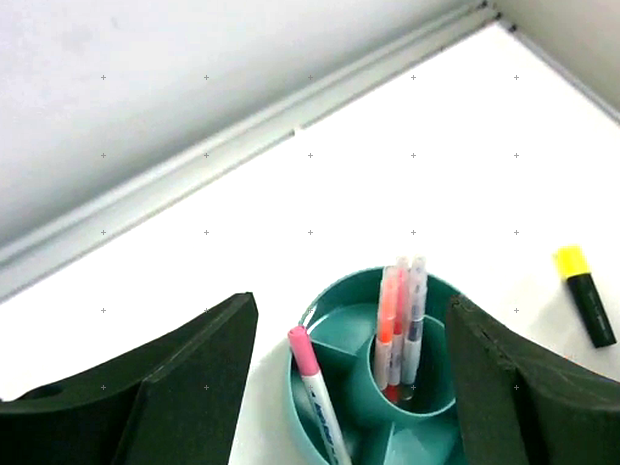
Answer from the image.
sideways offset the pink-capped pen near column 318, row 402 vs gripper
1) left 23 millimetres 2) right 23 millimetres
1)
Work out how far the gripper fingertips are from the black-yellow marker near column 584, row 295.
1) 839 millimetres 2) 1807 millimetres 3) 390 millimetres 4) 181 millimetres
3)
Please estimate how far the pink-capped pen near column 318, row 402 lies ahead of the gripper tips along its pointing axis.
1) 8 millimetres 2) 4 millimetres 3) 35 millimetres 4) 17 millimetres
3)
